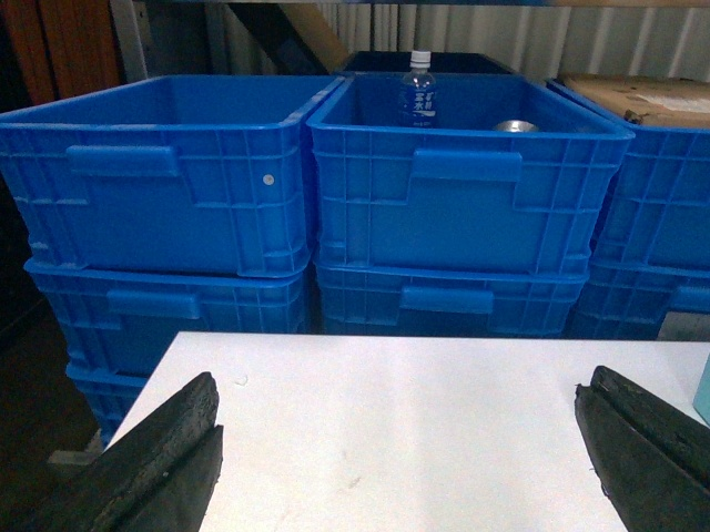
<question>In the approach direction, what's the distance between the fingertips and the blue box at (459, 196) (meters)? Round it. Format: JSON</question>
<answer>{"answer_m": 0.36}</answer>
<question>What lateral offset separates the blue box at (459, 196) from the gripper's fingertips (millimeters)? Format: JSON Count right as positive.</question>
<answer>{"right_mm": 91}</answer>
